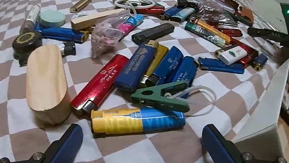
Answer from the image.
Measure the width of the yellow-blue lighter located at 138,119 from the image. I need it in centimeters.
Close to 2.1 centimeters.
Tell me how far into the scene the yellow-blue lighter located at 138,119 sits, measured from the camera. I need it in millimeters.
110 millimeters, roughly.
